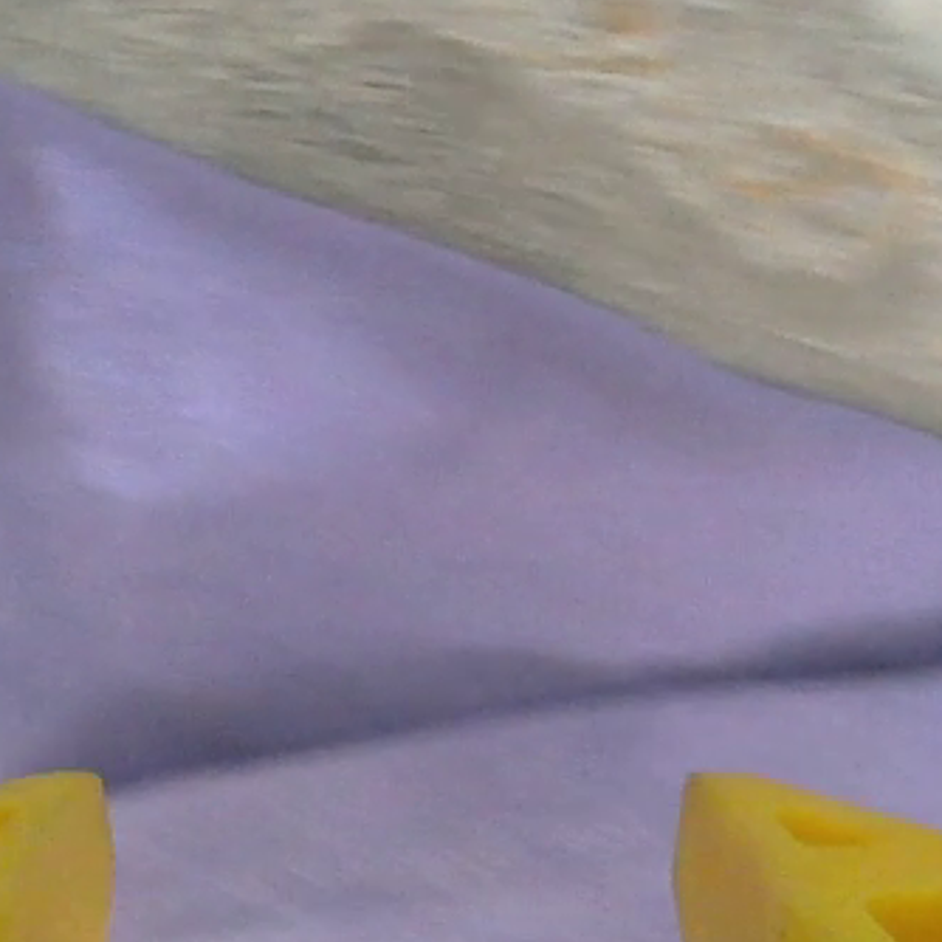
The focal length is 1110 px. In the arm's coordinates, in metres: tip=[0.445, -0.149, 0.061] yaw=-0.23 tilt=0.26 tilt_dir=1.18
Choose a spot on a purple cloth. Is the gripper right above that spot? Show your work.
Purple cloth: at (393, 590)
Where the gripper would land: (378, 639)
Offset right in the image ≈ 0.002 m
Offset up in the image ≈ 0.007 m
Image right, in the arm's axes = (cos(yaw), sin(yaw)) = (cos(-0.23), sin(-0.23)) = (0.974, -0.228)
Image up, in the arm's axes = (-sin(yaw), cos(yaw)) = (0.228, 0.974)
Move = offset right × image right + offset up × image up = 0.002 × (0.974, -0.228) + 0.007 × (0.228, 0.974) = (0.004, 0.006) m
Target = tip + move = (0.445, -0.149) + (0.004, 0.006) = (0.449, -0.143) m
Length of the move = √(0.004² + 0.006²) = 0.007 m
Lined up (within 0.02 m)? 0.007 < 0.02, so yes
